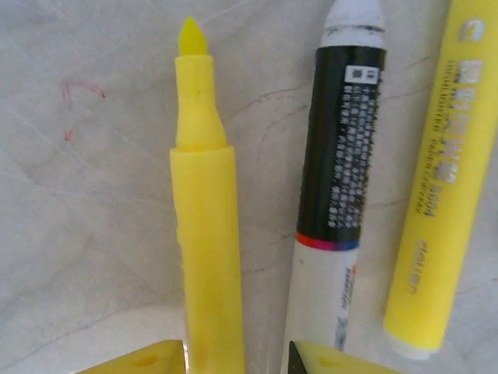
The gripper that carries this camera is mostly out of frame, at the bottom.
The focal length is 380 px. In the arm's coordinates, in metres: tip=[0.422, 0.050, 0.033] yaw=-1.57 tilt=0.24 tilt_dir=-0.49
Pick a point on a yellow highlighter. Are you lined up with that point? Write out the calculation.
Yellow highlighter: pixel (202, 162)
Where the gripper would land: (237, 356)
Offset right in the picture ≈ -0.007 m
Offset up in the picture ≈ 0.048 m
Picture right, in the arm's axes = (cos(yaw), sin(yaw)) = (cos(-1.57), sin(-1.57)) = (0.001, -1.000)
Picture up, in the arm's axes = (-sin(yaw), cos(yaw)) = (1.000, 0.001)
Move = offset right × picture right + offset up × picture up = -0.007 × (0.001, -1.000) + 0.048 × (1.000, 0.001) = (0.048, 0.007) m
New position = tip + move = (0.422, 0.050) + (0.048, 0.007) = (0.470, 0.057) m
Distance to move = √(0.048² + 0.007²) = 0.049 m
Lined up (within 0.02 m)? 0.049 ≥ 0.02, so no
